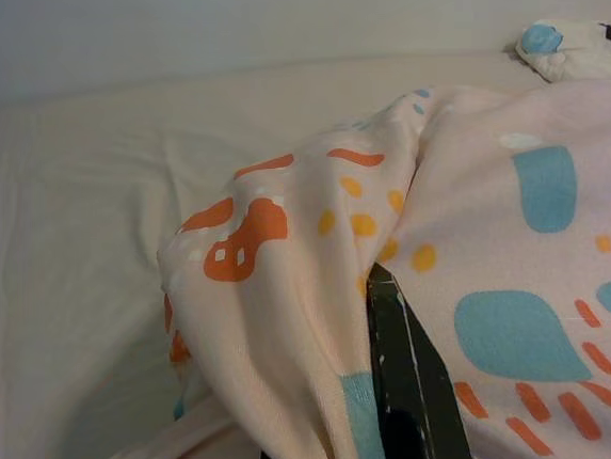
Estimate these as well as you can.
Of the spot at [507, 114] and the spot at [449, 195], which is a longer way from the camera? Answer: The spot at [507, 114]
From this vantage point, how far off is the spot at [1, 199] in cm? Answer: Around 59.6 cm
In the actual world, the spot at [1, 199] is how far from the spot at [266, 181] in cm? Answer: Around 61.6 cm
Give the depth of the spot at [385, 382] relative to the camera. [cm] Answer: Around 7.0 cm
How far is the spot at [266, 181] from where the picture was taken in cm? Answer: Around 12.5 cm
